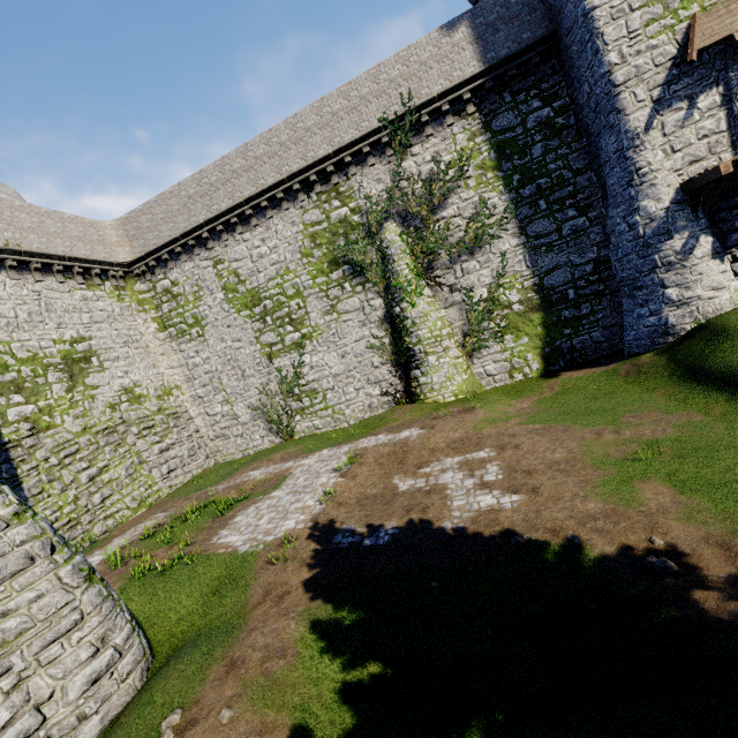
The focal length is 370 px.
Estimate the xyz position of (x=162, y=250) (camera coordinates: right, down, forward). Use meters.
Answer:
(-12.06, -6.89, 21.50)

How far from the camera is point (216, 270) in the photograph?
21266mm

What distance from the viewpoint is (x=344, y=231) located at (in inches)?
755

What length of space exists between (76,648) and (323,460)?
391 inches

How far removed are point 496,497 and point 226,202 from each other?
64.1 ft

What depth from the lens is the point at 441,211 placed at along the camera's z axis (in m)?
17.9

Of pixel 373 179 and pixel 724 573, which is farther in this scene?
pixel 373 179

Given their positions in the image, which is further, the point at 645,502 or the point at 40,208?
the point at 40,208

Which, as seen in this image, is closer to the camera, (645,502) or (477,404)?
(645,502)

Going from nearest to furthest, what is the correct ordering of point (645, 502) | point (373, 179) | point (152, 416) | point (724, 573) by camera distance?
point (724, 573) < point (645, 502) < point (373, 179) < point (152, 416)

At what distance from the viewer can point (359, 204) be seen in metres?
18.8

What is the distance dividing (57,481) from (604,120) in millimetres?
25918

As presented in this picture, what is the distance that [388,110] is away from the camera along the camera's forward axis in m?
17.3

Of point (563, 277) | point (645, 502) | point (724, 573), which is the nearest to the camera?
point (724, 573)

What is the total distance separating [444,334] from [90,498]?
56.9ft

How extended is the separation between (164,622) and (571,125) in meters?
22.7

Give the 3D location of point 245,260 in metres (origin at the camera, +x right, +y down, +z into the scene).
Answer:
(-6.97, -6.13, 20.75)

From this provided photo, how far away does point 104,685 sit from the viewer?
642cm

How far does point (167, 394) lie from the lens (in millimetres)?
22344

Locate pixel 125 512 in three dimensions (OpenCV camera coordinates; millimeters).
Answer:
(-10926, 6432, 16531)

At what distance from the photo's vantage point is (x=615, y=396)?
13492 mm

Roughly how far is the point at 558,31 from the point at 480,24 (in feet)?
10.6

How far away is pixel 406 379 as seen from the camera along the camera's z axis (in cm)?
1952
